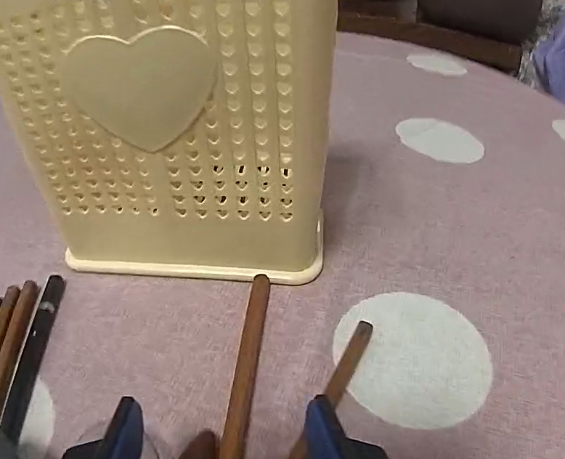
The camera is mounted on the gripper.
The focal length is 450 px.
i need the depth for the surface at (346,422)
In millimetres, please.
153 mm or so.
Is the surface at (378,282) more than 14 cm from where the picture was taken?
Yes
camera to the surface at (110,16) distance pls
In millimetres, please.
It's 130 mm away.
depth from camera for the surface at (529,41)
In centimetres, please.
Close to 61.0 cm.
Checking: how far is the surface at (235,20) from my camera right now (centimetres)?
Close to 13.1 cm.
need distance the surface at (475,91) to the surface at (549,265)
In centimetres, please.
Just about 25.6 cm.
